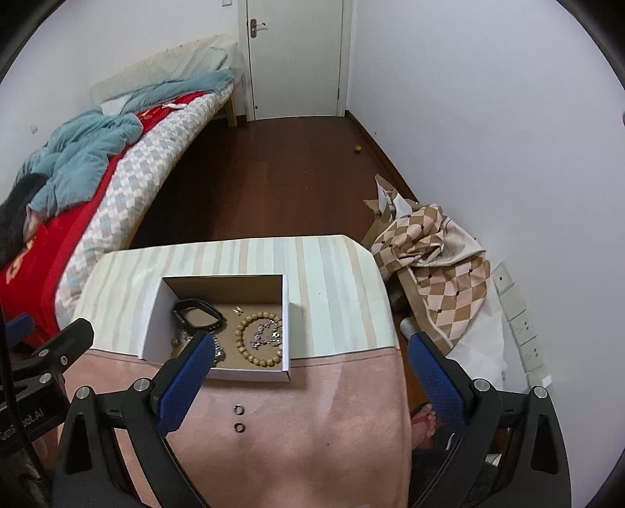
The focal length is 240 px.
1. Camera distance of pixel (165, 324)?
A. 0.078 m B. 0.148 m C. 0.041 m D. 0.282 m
D
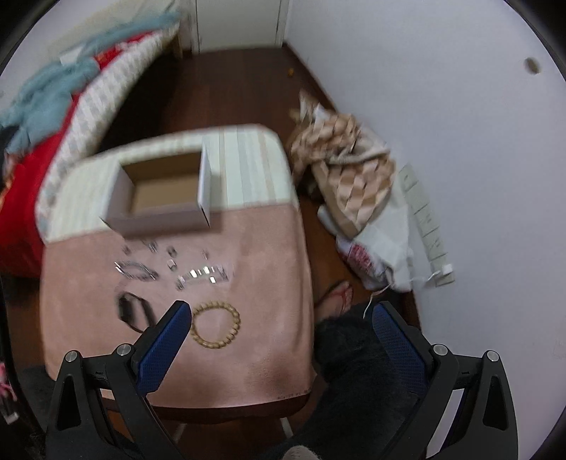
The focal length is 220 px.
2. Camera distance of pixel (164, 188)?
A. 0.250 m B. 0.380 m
B
